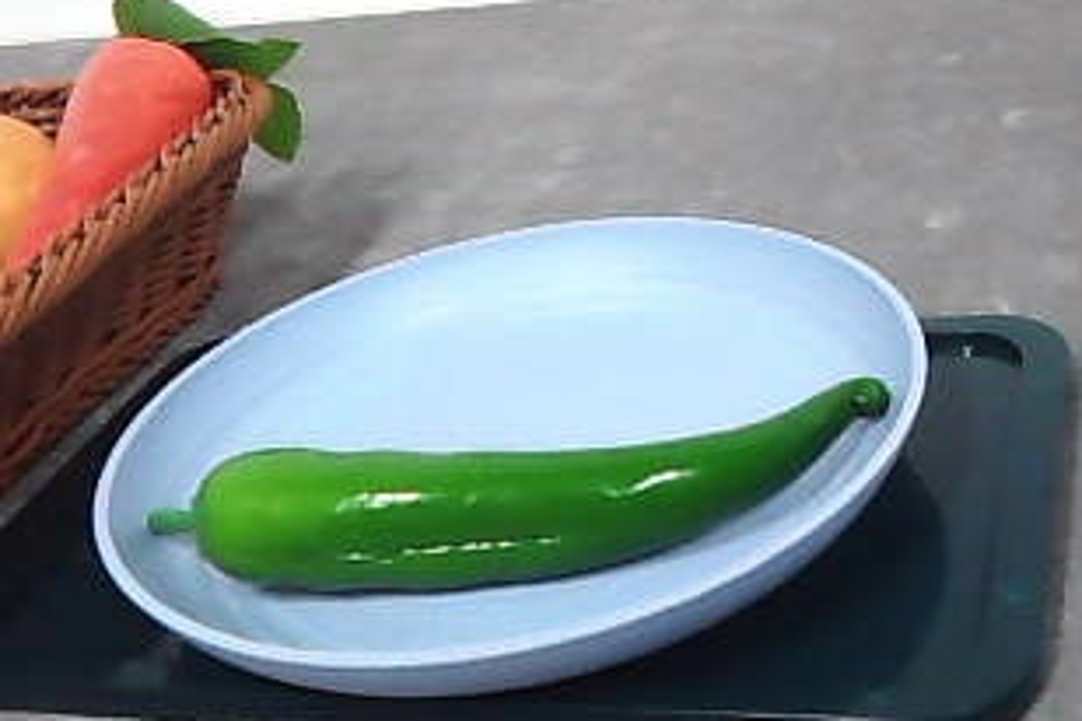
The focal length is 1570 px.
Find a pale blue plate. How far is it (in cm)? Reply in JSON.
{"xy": [604, 316], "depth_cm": 44.1}
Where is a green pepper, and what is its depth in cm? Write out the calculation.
Pixel: (519, 509)
Opposite edges: (196, 539), (808, 467)
Apparent size = √((808 − 196)² + (539 − 467)²) = 616 px
Physical size ≈ 13.7 cm
Depth = focal length × physical size ÷ apparent size = 1570 × 13.7 ÷ 616 = 34.9 cm
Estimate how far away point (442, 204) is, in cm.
56.9
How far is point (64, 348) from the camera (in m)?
0.432
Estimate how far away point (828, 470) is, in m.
0.355
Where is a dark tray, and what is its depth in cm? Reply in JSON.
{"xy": [975, 544], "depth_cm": 34.7}
